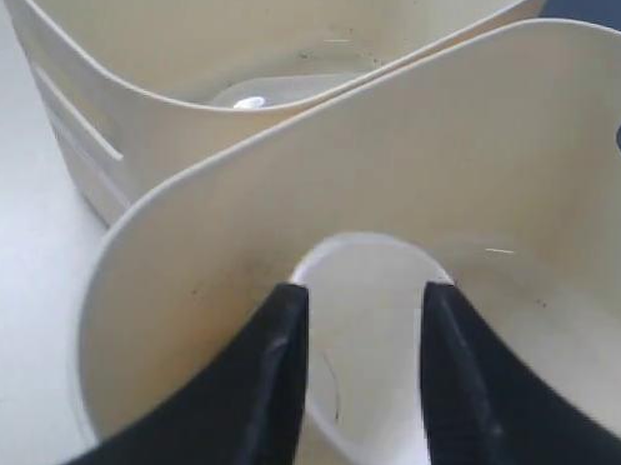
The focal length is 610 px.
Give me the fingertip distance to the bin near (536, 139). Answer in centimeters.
19.8
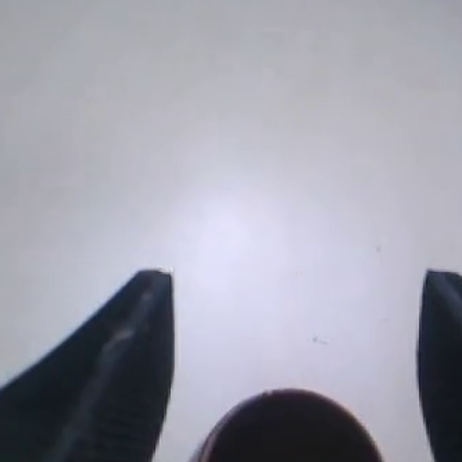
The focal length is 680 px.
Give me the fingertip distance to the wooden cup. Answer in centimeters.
17.5
